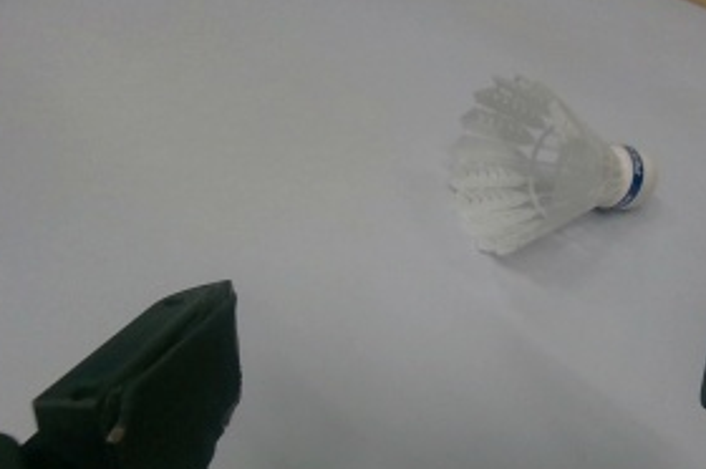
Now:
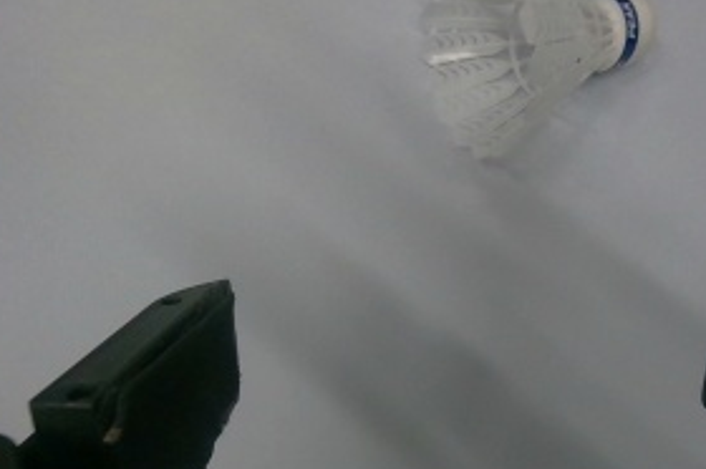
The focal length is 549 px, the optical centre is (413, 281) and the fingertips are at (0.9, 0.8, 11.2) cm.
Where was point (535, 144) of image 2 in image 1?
[553, 259]
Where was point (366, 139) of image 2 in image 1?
[395, 236]
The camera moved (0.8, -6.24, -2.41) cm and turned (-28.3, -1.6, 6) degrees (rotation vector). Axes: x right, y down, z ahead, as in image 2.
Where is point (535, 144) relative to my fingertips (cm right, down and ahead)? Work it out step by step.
Match in image 1: (553, 259)
Lens distortion: small
Without the rotation = (553, 259) rotated by (28.3, 1.6, -6) degrees = (575, -64)
Parallax in y = -64 − 144 = -208 px
Pixels from centre = -64 − 281 = -345 px
Depth = (focal length × move down − pixels from centre × move ahead) ÷ parallax = (549 × (-6.24) − (-345) × (-2.41)) ÷ (-208) = (-3425.76 − 831.45) ÷ (-208) = -4257.21 ÷ (-208) = 20.5 cm
Right of the camera = (x − centre x) × depth ÷ focal length = (535 − 413) × 20.5 ÷ 549 = 4.6 cm
Down from the camera = (y − centre y) × depth ÷ focal length = (144 − 281) × 20.5 ÷ 549 = -5.1 cm
Offset = (right, down, depth) − fingertips = (4.6, -5.1, 20.5) − (0.9, 0.8, 11.2) = (3.7, -5.9, 9.3) cm
Is that point where the fingertips would close? no
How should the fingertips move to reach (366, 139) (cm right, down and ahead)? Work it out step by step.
Match in image 1: (395, 236)
Lens distortion: small
Without the rotation = (395, 236) rotated by (28.3, 1.6, -6) degrees = (387, -73)
Parallax in y = -73 − 139 = -212 px
Pixels from centre = -73 − 281 = -354 px
Depth = (focal length × move down − pixels from centre × move ahead) ÷ parallax = (549 × (-6.24) − (-354) × (-2.41)) ÷ (-212) = (-3425.76 − 853.14) ÷ (-212) = -4278.9 ÷ (-212) = 20.2 cm
Right of the camera = (x − centre x) × depth ÷ focal length = (366 − 413) × 20.2 ÷ 549 = -1.7 cm
Down from the camera = (y − centre y) × depth ÷ focal length = (139 − 281) × 20.2 ÷ 549 = -5.2 cm
Offset = (right, down, depth) − fingertips = (-1.7, -5.2, 20.2) − (0.9, 0.8, 11.2) = (-2.6, -6.0, 9.0) cm
Is that point where the fingertips would close? no
